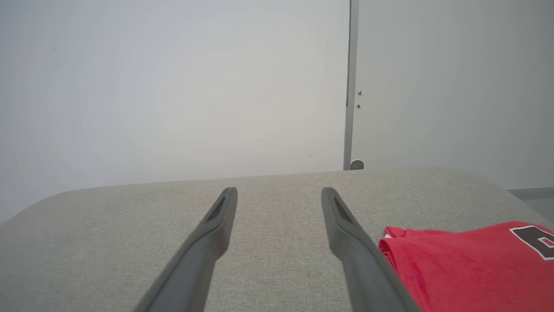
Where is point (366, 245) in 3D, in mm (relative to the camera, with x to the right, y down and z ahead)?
(31, 31, 74)

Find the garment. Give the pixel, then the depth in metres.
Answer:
(467,260), 0.215 metres

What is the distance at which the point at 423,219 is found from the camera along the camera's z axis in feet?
1.03

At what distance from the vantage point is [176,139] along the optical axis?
673 mm

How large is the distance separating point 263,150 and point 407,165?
18.49 inches

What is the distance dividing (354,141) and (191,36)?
1.788ft

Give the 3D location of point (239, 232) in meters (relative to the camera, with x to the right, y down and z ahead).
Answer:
(-0.055, 0.117, 0.324)

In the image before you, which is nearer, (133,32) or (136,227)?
(136,227)

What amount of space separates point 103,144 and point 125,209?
41.9 centimetres

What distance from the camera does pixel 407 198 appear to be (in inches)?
14.35

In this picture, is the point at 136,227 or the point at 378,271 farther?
the point at 136,227

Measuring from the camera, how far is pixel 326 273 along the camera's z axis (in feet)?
0.84

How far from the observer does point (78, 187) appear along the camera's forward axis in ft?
2.56

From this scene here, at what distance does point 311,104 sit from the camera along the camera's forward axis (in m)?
0.60

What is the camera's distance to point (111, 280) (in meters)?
0.28

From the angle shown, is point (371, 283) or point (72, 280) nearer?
point (371, 283)

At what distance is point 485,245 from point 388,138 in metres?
0.47

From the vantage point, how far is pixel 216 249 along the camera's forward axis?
0.271 ft
